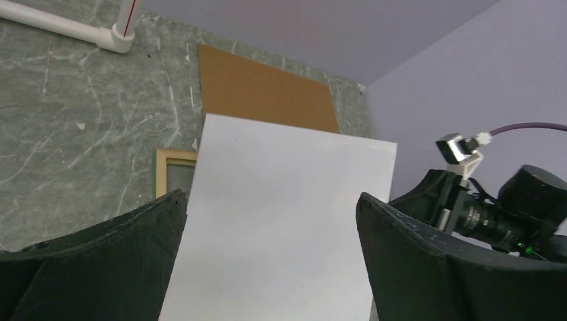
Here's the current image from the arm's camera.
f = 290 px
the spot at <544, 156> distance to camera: 64.4 centimeters
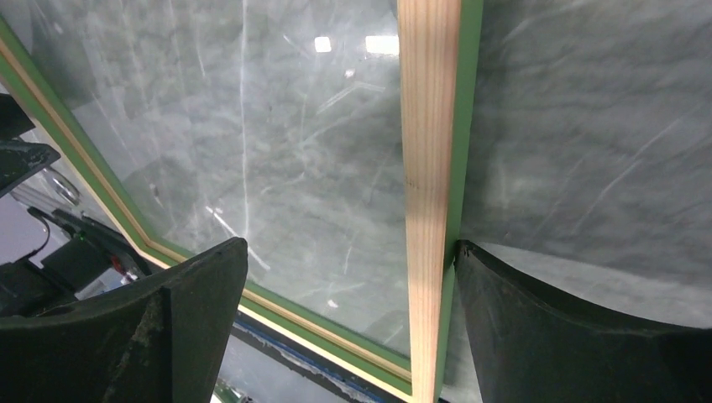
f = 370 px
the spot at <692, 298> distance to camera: 12.3 centimeters
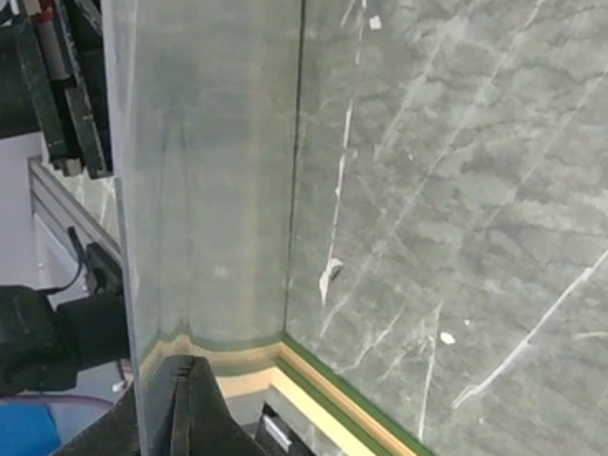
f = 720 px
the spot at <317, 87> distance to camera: 37.1 centimeters
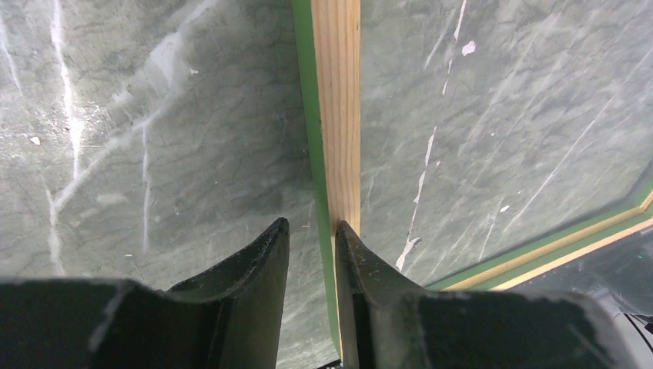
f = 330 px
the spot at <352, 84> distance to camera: 12.3 centimeters
